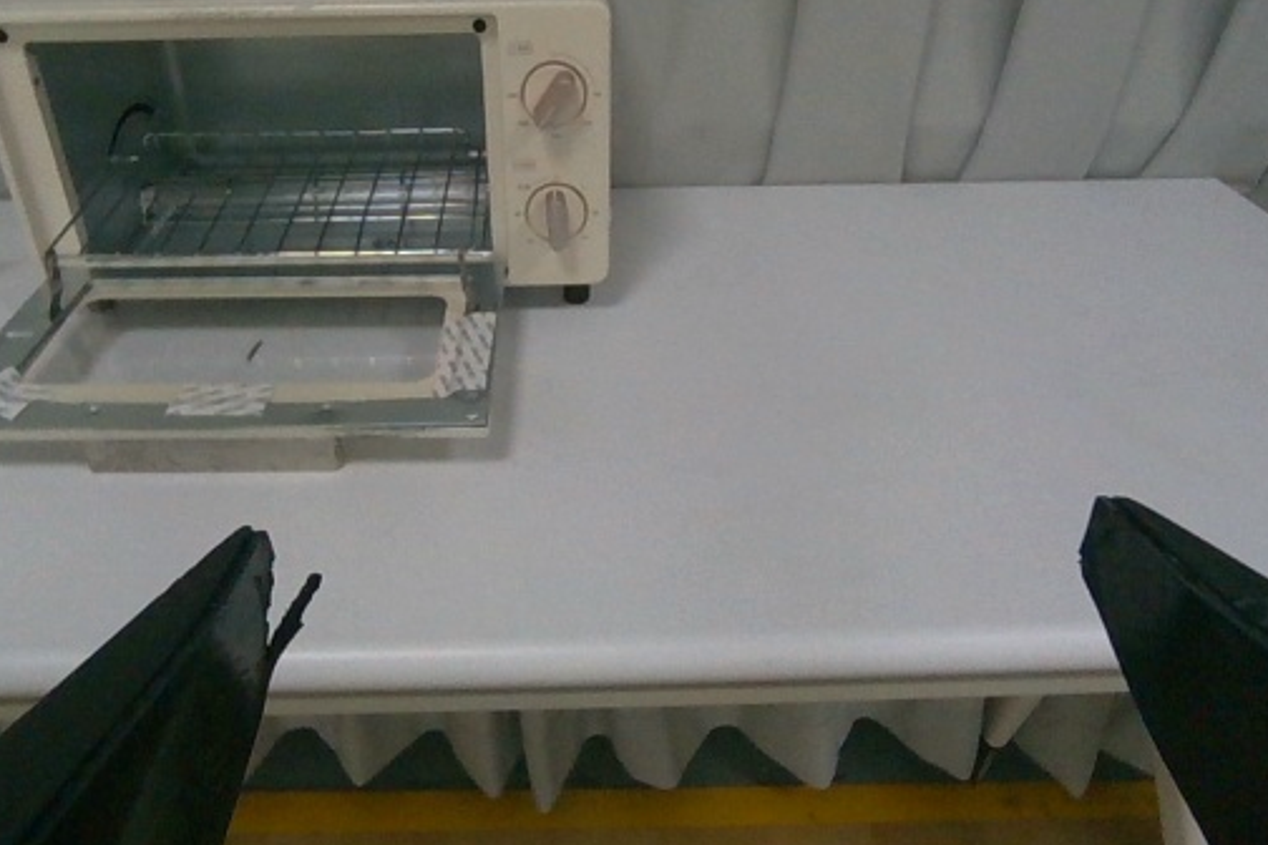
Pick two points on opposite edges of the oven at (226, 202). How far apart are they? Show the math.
True size ≈ 35.2 cm
Edges: (16, 202), (607, 202)
Size in pixels = 607 - 16 = 591 px
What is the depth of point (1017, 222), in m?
0.79
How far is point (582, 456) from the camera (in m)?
0.54
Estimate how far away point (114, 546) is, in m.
0.48
